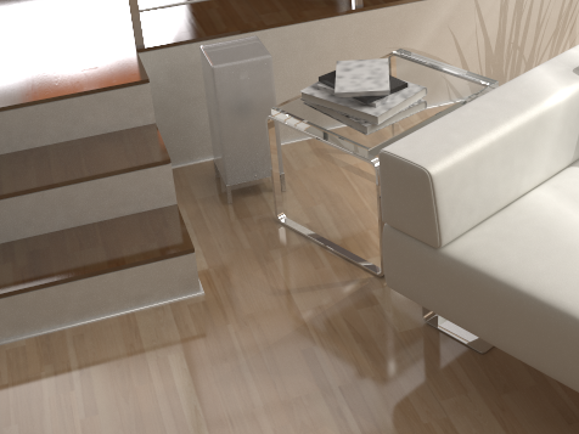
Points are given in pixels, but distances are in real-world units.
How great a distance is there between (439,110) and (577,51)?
41 cm

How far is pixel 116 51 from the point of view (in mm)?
3412

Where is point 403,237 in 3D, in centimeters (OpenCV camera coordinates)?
(27, 5, 253)

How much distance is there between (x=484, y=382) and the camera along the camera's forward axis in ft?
8.62

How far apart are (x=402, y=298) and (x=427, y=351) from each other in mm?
231

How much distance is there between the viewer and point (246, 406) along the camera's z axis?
8.64ft

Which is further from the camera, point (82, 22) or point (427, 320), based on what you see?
point (82, 22)

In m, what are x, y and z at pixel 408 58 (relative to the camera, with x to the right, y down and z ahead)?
(0.37, -0.49, 3.30)

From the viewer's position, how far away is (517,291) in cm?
230

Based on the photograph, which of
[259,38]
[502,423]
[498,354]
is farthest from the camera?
[259,38]

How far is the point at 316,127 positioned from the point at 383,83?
0.22 meters

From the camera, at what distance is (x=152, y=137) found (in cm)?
320

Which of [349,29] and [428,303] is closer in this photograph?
[428,303]

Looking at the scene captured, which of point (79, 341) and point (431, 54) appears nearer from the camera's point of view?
point (79, 341)

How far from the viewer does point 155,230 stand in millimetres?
3048

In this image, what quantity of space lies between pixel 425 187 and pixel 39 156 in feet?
4.29

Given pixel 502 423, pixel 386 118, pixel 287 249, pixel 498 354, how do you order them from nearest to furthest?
pixel 502 423 → pixel 498 354 → pixel 386 118 → pixel 287 249

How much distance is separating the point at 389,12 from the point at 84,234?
1.30 m

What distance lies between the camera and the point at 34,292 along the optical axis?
2.88m

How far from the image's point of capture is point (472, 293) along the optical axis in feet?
7.89

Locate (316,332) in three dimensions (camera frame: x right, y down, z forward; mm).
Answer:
(72, 295, 2843)

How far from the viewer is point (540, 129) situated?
8.43ft

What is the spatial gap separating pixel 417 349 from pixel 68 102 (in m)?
1.26
